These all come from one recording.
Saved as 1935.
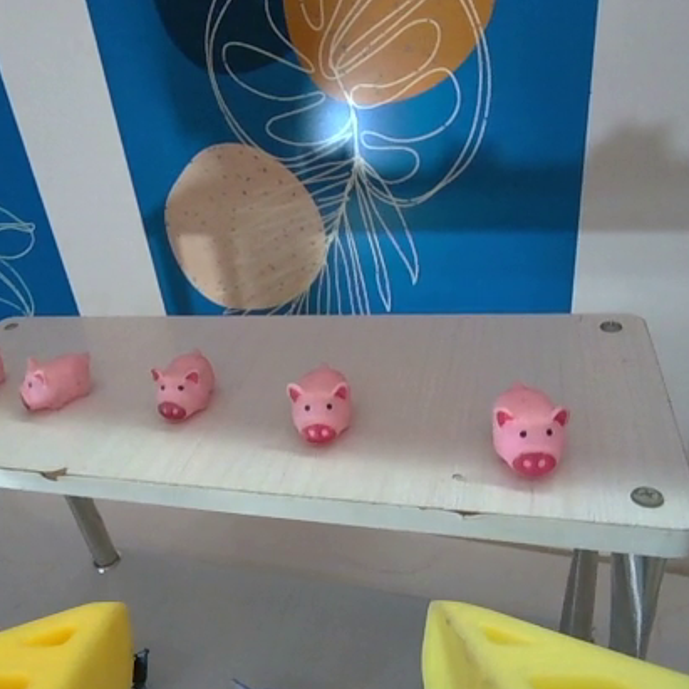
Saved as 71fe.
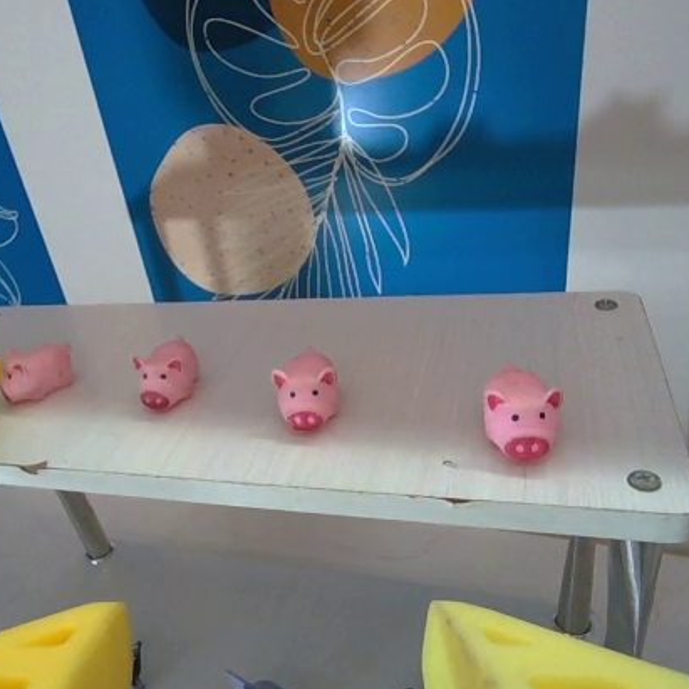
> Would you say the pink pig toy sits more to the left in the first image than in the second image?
no
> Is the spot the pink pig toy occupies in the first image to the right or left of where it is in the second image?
right
